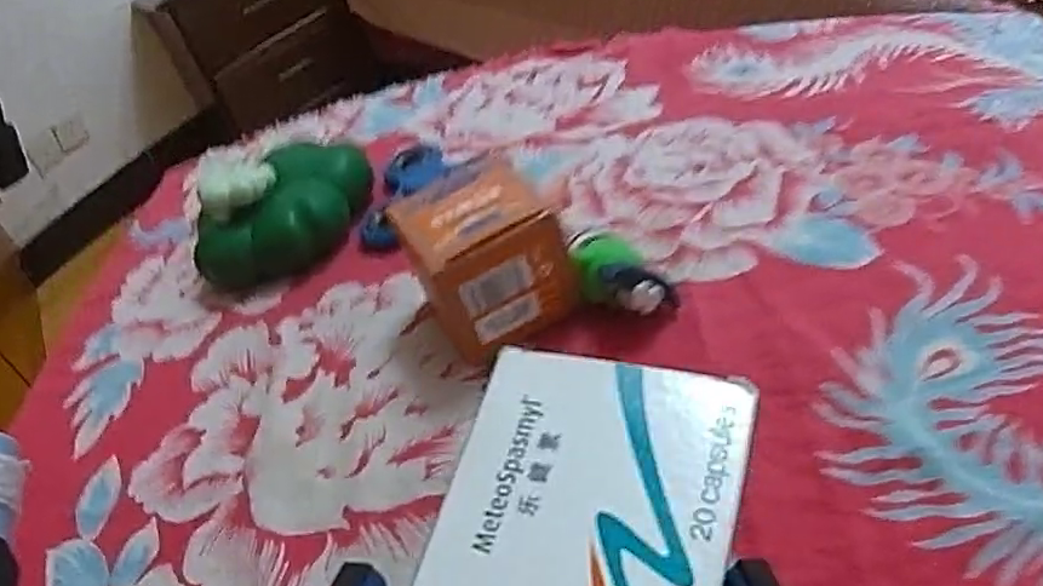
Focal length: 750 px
Looking at this image, is the orange carton at (483, 240) placed to the right or the left of the small green toy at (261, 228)?
Right.
Is the measured width of the orange carton at (483, 240) above 0.024 m?
Yes.
